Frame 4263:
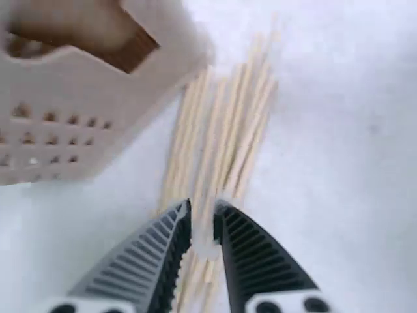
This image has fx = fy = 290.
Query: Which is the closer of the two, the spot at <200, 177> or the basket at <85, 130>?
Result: The basket at <85, 130>.
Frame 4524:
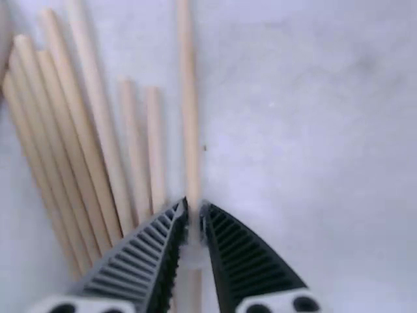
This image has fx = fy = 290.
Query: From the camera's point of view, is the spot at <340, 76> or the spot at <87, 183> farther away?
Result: The spot at <87, 183>.
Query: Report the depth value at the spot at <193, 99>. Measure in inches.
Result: Approximately 4.4 inches.
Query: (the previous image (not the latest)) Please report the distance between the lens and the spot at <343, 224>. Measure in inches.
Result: Approximately 7.8 inches.
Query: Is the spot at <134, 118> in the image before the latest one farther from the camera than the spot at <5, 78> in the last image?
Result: Yes.
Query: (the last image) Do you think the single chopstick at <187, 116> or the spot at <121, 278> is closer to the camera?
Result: The spot at <121, 278>.
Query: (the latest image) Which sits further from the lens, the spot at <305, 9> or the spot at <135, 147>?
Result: The spot at <135, 147>.
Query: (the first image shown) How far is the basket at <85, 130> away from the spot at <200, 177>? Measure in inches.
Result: Approximately 3.3 inches.
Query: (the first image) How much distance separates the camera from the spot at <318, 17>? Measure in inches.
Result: Approximately 8.2 inches.
